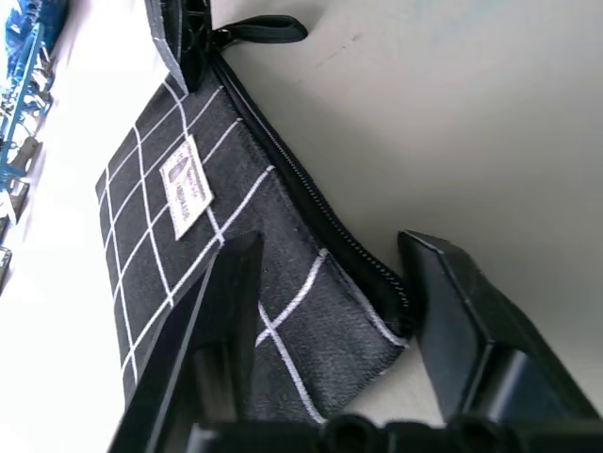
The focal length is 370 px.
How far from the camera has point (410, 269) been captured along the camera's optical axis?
9.6 centimetres

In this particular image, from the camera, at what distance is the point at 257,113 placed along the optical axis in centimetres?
15.2

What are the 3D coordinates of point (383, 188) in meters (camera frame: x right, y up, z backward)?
(0.024, 0.011, -0.111)

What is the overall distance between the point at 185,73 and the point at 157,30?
0.022m

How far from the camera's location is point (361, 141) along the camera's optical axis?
12.3 centimetres

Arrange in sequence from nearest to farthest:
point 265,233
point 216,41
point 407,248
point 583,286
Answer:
point 583,286 → point 407,248 → point 265,233 → point 216,41

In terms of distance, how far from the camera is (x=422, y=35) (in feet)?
0.401

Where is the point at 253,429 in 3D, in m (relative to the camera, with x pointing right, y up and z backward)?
(-0.007, -0.029, -0.052)

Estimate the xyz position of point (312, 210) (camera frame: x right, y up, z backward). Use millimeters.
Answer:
(3, 5, -114)

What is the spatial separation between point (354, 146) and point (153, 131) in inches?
5.40

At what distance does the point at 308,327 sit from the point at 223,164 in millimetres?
77

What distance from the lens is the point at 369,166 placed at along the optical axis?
0.117 meters

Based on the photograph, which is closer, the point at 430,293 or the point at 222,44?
the point at 430,293

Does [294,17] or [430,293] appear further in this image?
[294,17]

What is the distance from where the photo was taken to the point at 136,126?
0.230 metres

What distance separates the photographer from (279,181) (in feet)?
0.405

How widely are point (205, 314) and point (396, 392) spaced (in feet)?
0.172

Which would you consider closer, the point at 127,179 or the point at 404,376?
the point at 404,376

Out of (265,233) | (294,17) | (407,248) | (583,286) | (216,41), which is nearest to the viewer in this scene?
(583,286)

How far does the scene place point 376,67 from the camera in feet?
0.427

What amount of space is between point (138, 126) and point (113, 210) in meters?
0.055

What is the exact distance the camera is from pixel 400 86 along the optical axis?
0.121 metres

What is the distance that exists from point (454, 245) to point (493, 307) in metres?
0.027
